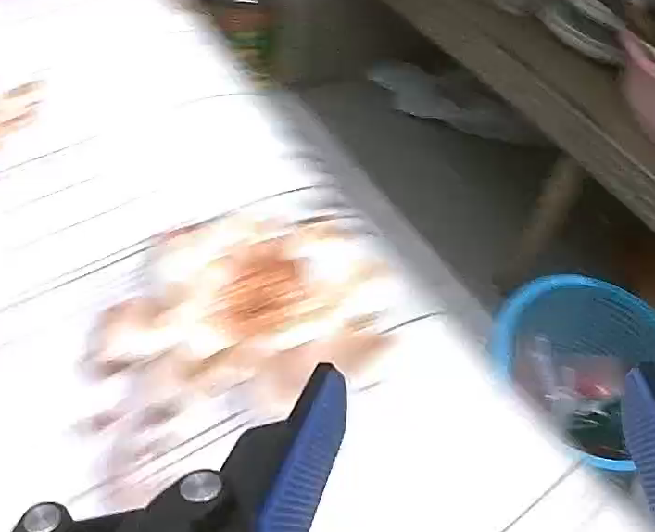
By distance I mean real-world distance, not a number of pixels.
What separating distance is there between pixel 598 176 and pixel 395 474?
537 mm

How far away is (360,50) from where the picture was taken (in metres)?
1.17

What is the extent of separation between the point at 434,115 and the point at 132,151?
0.92 meters

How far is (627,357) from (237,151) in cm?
57.4

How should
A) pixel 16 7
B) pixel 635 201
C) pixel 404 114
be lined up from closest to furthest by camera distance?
pixel 16 7 → pixel 635 201 → pixel 404 114

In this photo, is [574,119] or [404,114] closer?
[574,119]

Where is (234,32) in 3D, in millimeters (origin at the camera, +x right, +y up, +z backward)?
(-194, 431, -1013)

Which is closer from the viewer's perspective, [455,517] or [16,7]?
[455,517]

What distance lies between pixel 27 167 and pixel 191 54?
150 millimetres

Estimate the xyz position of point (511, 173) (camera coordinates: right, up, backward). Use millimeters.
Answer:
(363, 184, -1079)

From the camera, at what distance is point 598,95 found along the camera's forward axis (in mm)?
638

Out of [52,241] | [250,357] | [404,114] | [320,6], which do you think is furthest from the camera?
[404,114]

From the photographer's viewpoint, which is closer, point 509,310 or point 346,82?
point 509,310

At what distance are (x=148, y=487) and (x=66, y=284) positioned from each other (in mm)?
104

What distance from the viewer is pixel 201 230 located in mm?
275

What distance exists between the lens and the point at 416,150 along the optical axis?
1095 millimetres

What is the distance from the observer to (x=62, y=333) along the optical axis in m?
0.23

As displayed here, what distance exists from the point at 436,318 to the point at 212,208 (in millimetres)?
124

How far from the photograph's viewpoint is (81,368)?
22.3cm

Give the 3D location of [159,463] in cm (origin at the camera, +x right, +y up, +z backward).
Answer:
(-6.7, -7.3, -20.1)

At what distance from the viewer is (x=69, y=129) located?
1.035ft

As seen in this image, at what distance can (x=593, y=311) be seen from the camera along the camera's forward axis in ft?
2.14

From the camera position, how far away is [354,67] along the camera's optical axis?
1.20 meters
